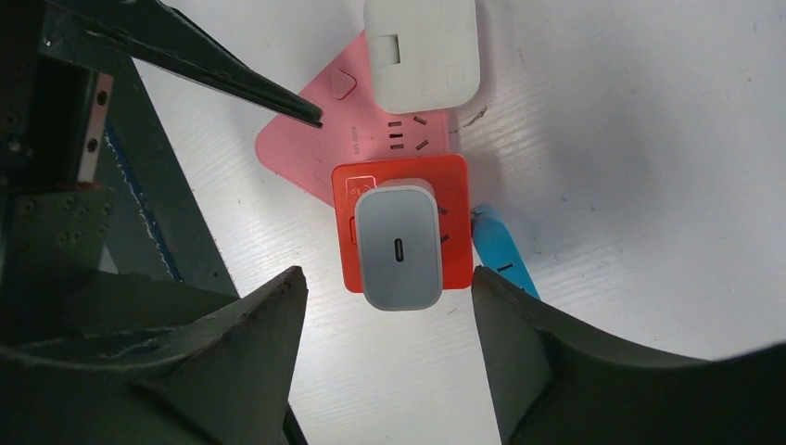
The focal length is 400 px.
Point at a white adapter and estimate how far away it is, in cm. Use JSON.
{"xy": [421, 31], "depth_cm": 19.6}
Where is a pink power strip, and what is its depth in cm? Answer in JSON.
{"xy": [364, 134], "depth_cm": 22.5}
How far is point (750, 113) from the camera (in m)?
0.196
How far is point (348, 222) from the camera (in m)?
0.176
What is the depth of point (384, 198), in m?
0.130
